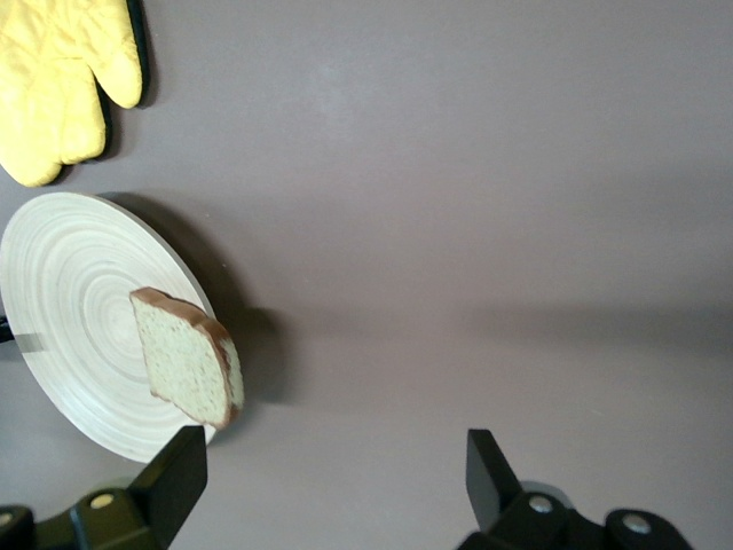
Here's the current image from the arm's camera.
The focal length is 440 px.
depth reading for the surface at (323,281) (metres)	0.38
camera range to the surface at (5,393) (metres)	0.63
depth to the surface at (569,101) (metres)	0.28
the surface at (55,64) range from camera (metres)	0.39
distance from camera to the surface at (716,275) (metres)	0.27
